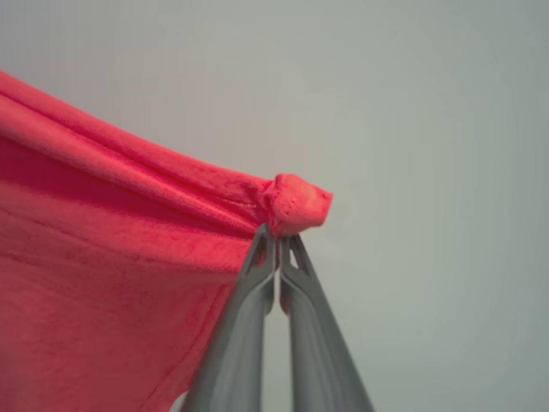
- Distance of the spot at pixel column 437, row 191 from the lens?
- approx. 212 millimeters
- Distance of the spot at pixel column 437, row 344 from the lens?
- approx. 293 millimeters
- Distance of the spot at pixel column 452, row 138 from the lens?
- approx. 198 millimeters
- Distance of the spot at pixel column 530, row 391 from the lens?
- approx. 284 millimeters
